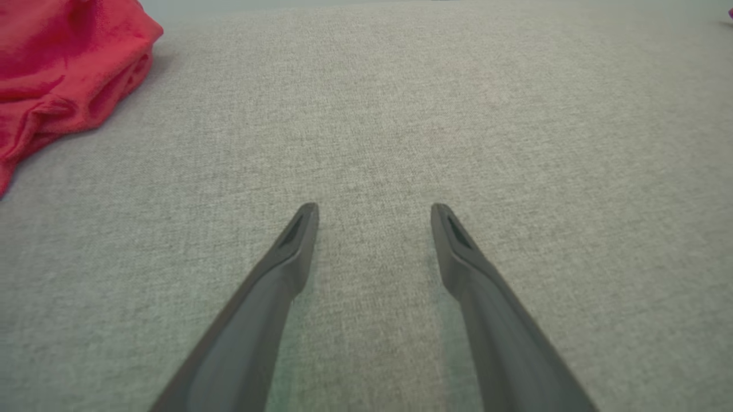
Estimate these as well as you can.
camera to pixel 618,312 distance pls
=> approximately 0.09 metres
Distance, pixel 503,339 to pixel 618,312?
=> approximately 0.06 metres
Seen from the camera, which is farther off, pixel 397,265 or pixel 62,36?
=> pixel 62,36
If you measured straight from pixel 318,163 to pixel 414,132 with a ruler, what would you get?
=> approximately 0.05 metres
